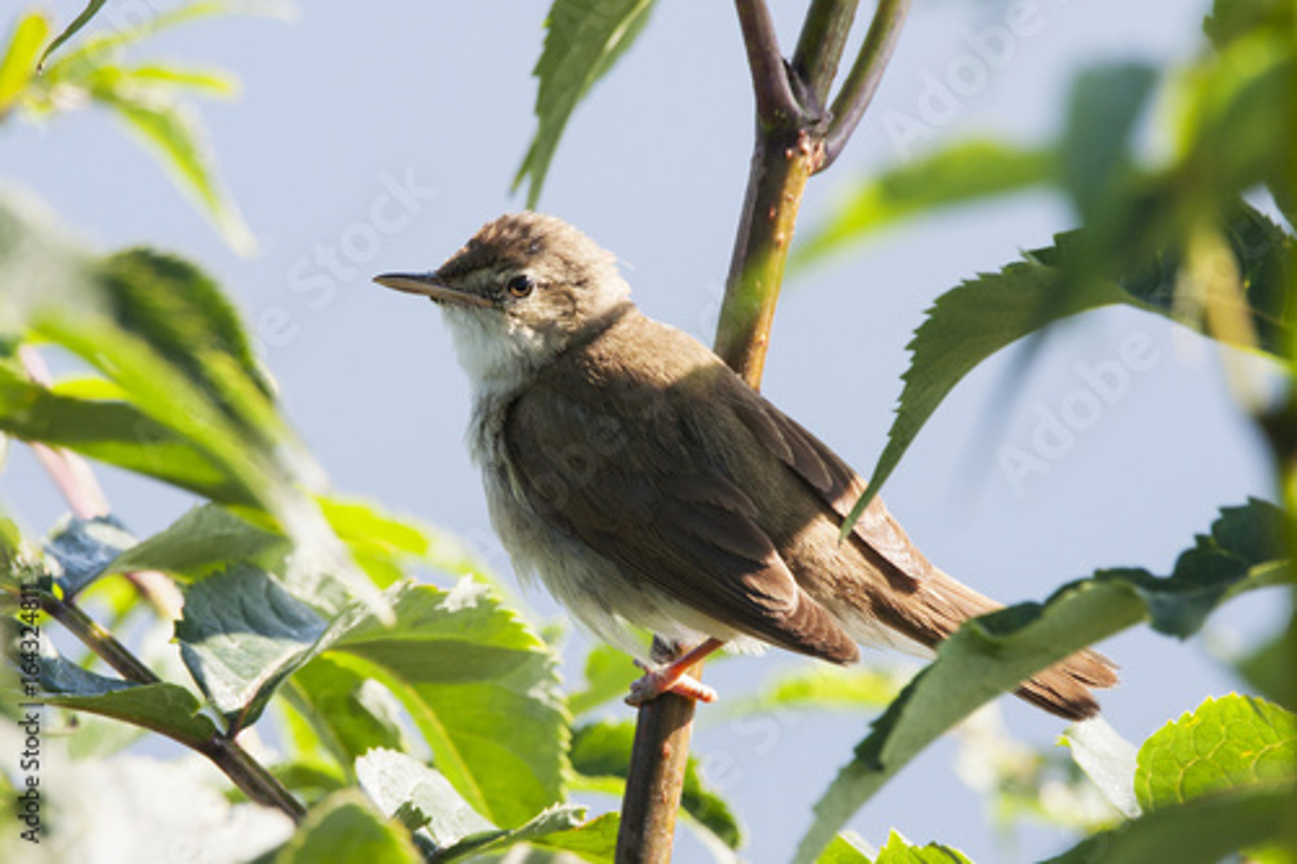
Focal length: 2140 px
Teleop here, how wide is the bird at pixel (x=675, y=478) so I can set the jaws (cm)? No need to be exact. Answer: It's about 4 centimetres across.
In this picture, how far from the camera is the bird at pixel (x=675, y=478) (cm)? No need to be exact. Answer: Close to 32 centimetres.
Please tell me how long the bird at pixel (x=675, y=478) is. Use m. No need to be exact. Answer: It's about 0.13 metres long.
